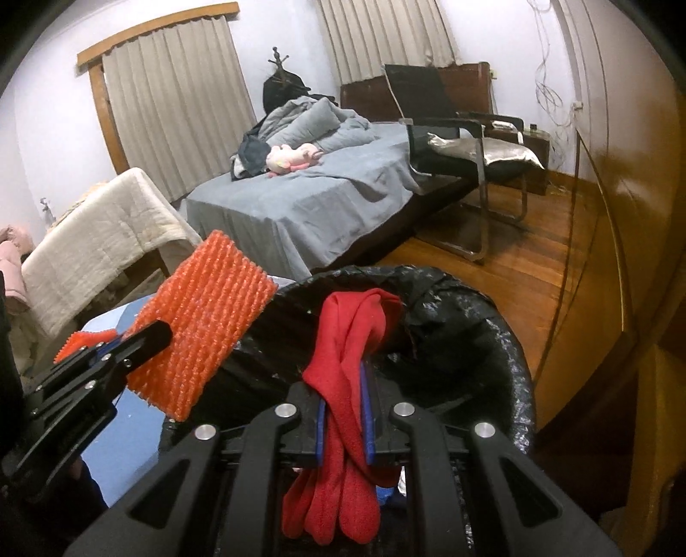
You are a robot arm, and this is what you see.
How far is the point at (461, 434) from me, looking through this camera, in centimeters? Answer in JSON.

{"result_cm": 6.9}

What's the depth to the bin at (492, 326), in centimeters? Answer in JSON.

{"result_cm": 19.4}

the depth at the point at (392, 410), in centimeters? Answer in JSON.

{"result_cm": 7.9}

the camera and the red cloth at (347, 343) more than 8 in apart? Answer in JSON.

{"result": false}

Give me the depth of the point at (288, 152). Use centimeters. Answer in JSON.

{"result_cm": 114.9}

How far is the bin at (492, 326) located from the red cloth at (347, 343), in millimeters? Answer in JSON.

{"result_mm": 147}

